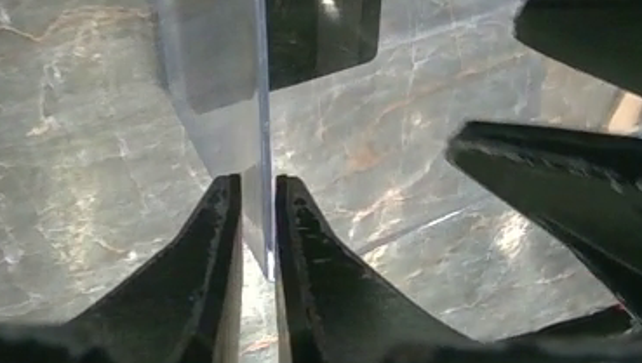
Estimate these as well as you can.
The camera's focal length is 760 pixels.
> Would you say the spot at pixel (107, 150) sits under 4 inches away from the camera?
no
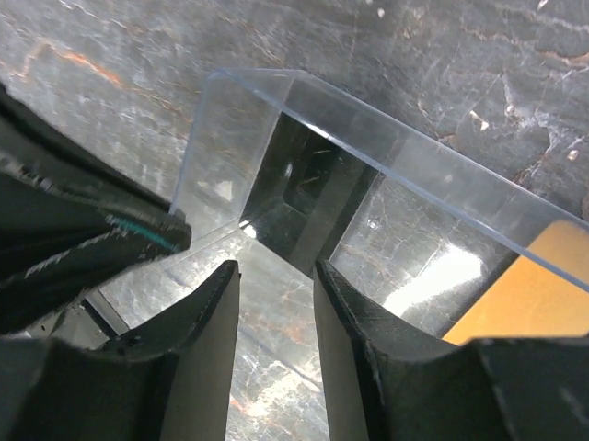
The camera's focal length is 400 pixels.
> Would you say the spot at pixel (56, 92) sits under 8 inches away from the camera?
no
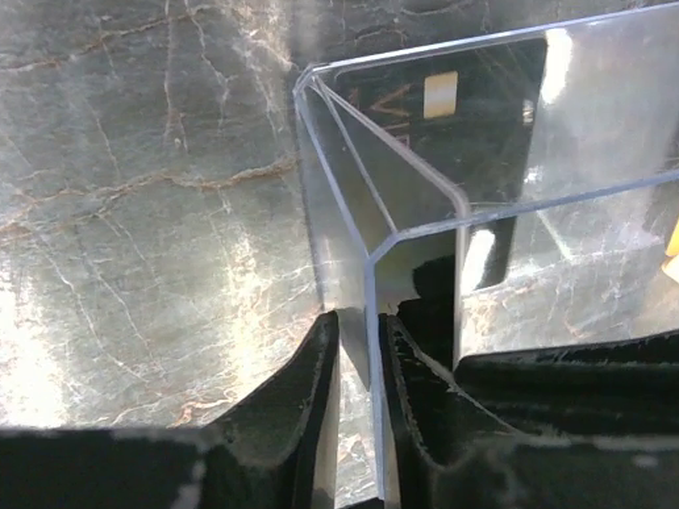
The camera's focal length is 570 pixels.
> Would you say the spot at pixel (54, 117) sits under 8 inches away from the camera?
yes
